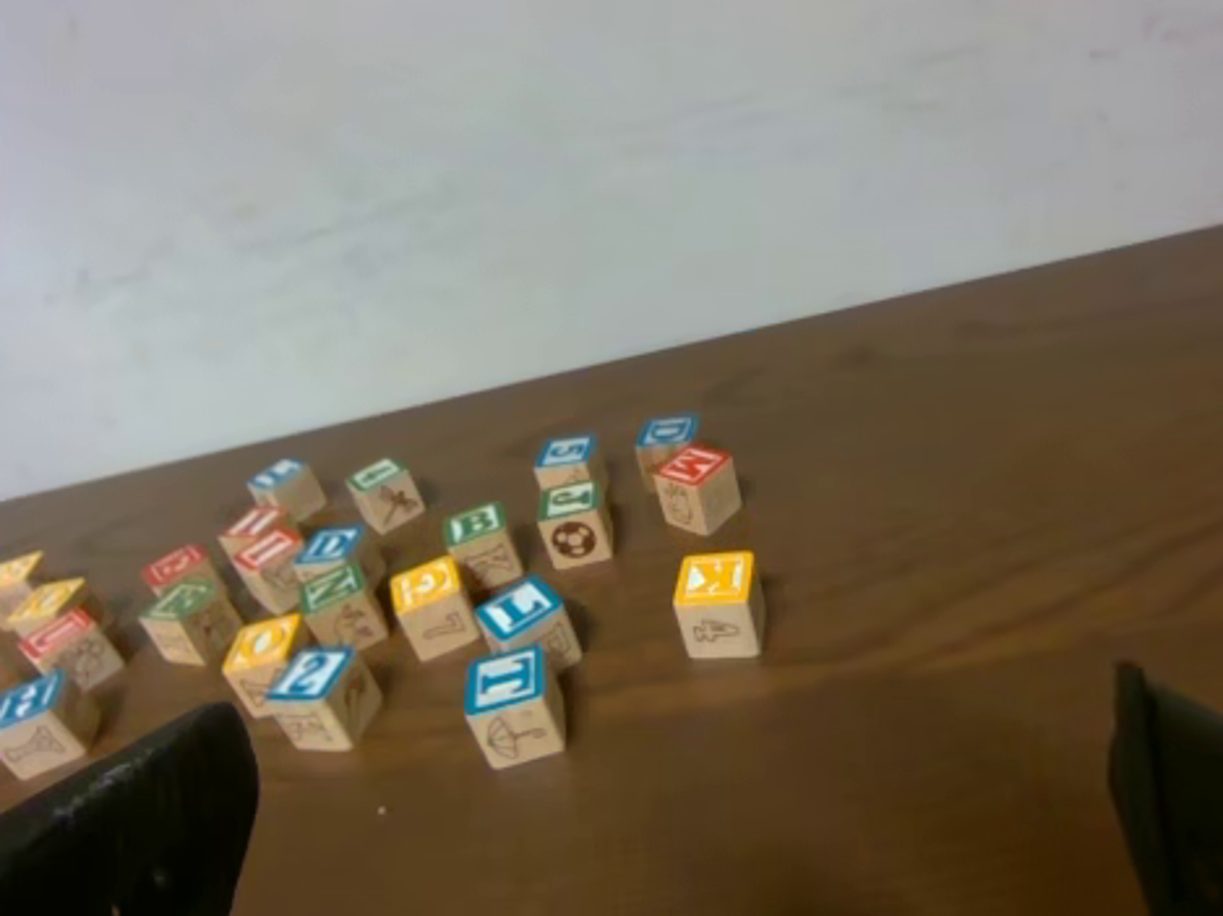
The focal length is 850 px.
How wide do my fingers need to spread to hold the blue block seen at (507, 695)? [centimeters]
About 3.3 centimeters, judging by the image.

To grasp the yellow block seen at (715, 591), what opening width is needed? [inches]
It's about 1.4 inches across.

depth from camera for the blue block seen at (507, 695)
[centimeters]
Approximately 30.8 centimeters.

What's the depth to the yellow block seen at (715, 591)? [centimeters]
It's 33.1 centimeters away.

